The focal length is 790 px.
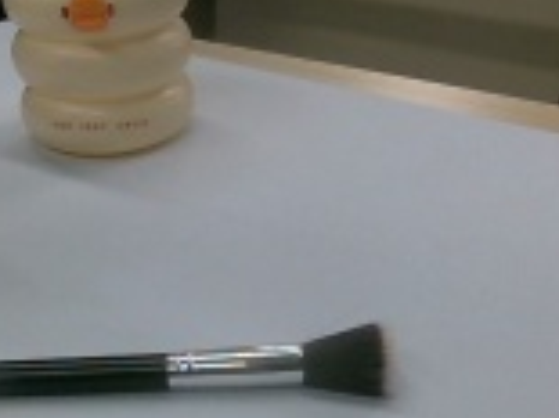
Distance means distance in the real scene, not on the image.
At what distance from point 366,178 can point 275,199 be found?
0.05 m

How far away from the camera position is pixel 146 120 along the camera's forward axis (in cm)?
43.5

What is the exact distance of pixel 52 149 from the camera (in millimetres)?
446

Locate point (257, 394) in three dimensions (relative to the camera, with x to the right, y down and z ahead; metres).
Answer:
(-0.008, 0.063, 0.263)

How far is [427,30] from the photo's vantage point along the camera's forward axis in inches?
64.07

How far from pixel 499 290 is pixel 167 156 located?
0.658ft

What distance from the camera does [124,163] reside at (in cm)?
43.3

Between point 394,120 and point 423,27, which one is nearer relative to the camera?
point 394,120

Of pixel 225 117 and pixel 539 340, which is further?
pixel 225 117

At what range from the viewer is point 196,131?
47.5cm

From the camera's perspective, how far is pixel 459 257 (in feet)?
1.13

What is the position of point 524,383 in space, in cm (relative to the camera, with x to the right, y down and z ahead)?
(8.2, 5.9, 26.9)

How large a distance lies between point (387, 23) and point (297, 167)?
130.2cm

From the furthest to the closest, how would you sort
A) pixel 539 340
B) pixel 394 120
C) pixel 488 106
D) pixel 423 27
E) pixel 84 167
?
pixel 423 27 > pixel 488 106 > pixel 394 120 > pixel 84 167 > pixel 539 340

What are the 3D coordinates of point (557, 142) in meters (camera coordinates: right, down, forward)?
(0.151, -0.036, 0.456)

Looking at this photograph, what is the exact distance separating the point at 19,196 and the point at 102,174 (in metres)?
0.05

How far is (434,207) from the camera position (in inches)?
15.18

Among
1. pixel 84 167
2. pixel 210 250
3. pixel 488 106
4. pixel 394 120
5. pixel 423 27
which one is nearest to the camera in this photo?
pixel 210 250

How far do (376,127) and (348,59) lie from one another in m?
1.28

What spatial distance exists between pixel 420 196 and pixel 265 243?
0.09 m

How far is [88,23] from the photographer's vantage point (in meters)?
0.40

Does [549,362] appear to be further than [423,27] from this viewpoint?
No

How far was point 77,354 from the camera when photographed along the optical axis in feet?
0.92
